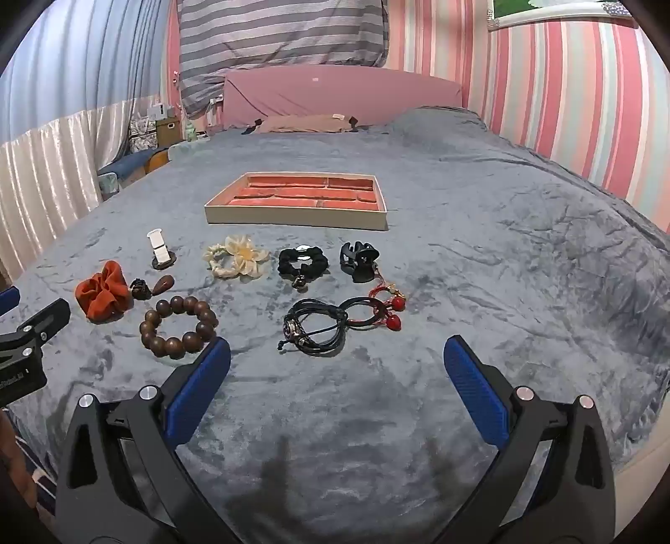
**What depth would a depth sensor at the camera report for the surface at <374, 73>? (Unit: centimeters)**
163 cm, roughly.

**The surface at <134, 263>: more than 83 cm from the lens or not?**
No.

**Looking at this photo, what's the depth of the surface at <501, 139>? (Unit: centimeters)**
I'd say 118 cm.

**Find the depth of the surface at <445, 139>. (Unit: centimeters)**
Roughly 96 cm from the viewpoint.

**I want to know how far the surface at <523, 176> is from the camera. (Unit: centimeters)**
Roughly 55 cm.

**distance camera the surface at <313, 449>
(Unit: centimeters)**
It's about 16 cm away.

**the surface at <529, 185> further than 30 cm from cam**
Yes.

**In three-dimensional space, how far apart are the surface at <445, 139> and the surface at <313, 449>? (Unit: centimeters)**
Looks like 117 cm.

